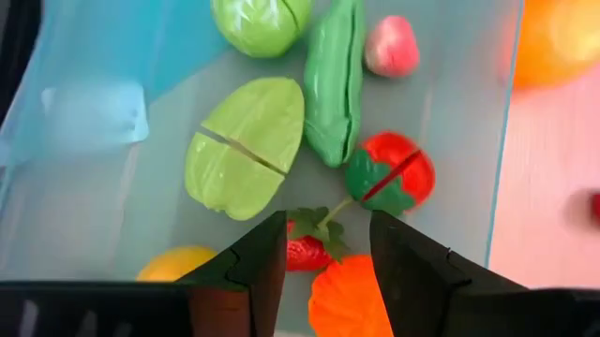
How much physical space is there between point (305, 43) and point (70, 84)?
142 millimetres

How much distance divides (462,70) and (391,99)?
0.05m

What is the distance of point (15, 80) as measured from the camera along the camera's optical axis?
6.69 inches

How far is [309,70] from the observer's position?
16.4 cm

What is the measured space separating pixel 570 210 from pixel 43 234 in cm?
31.3

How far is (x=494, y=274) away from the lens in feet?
0.20

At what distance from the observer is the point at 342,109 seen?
0.514 ft

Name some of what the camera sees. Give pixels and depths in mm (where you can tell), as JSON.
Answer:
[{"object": "clear teal container", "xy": [84, 178]}, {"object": "split green fruit", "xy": [246, 146], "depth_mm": 139}, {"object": "pea pod", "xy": [332, 86], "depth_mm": 158}, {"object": "tomato", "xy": [392, 175], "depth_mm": 143}, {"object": "strawberry", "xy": [309, 248], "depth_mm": 152}]

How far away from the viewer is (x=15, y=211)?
6.68 inches

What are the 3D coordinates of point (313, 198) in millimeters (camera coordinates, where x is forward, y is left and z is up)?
(180, -6, -16)

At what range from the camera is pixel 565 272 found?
0.602ft

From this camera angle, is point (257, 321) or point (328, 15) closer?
point (257, 321)

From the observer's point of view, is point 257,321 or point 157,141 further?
point 157,141

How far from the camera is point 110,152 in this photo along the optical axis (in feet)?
0.57

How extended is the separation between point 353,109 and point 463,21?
0.11 meters

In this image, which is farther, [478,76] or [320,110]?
[478,76]

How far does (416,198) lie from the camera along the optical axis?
14.5cm

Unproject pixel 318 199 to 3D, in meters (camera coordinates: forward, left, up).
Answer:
(0.180, -0.009, -0.017)
